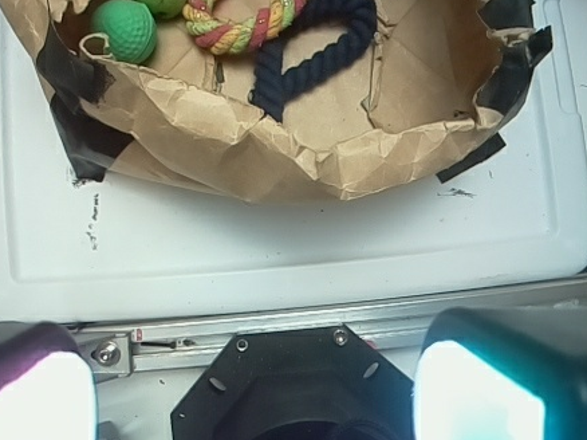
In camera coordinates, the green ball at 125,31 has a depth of 24.4 cm.
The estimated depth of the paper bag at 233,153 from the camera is 18.1 cm.
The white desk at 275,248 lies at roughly 28.2 cm from the camera.
